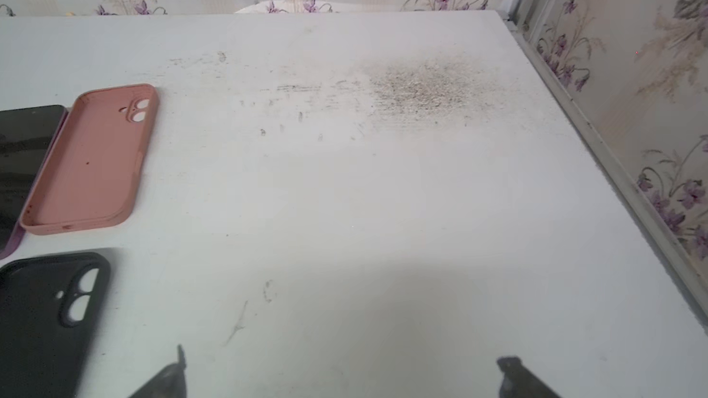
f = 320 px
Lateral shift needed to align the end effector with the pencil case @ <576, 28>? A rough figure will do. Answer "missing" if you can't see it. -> missing
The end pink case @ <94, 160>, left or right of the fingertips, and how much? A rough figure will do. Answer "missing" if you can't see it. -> left 21cm
